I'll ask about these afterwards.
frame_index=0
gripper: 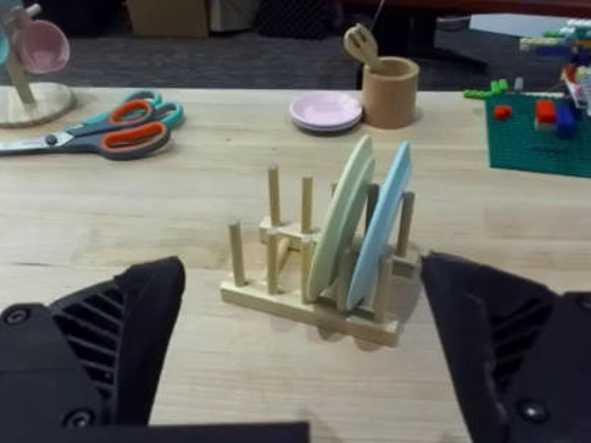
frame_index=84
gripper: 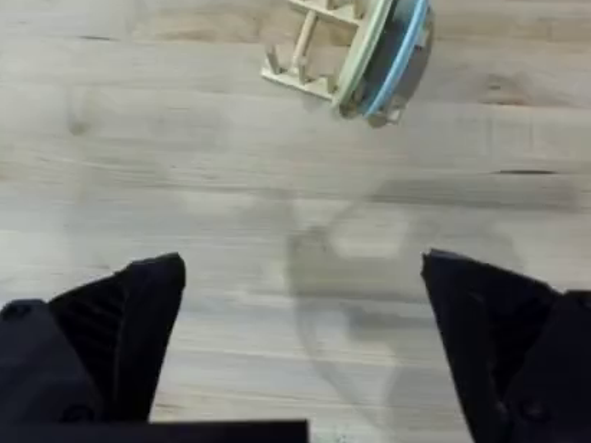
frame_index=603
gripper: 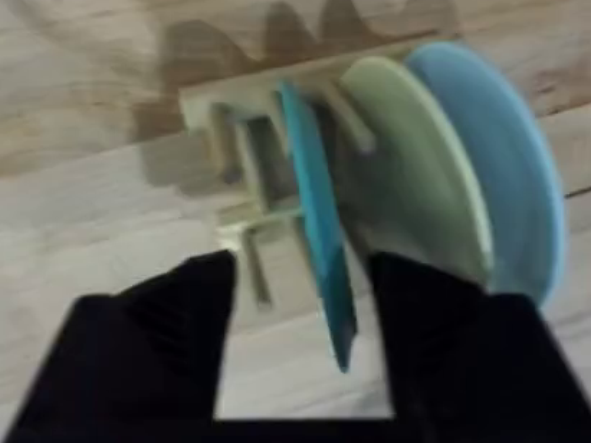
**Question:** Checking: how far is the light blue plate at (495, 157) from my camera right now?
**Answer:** Looks like 169mm.

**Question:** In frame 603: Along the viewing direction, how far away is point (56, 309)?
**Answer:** Roughly 285mm from the viewpoint.

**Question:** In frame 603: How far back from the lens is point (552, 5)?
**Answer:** It's about 248mm away.

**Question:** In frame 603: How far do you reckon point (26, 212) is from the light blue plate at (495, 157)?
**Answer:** Around 210mm.

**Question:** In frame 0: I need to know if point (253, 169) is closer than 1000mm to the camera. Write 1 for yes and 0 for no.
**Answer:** 1

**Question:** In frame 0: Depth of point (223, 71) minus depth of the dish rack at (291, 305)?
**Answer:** Looks like 2443mm.

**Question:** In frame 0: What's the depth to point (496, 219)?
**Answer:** 446mm or so.

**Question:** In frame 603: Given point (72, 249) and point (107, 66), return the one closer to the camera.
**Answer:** That would be point (107, 66).

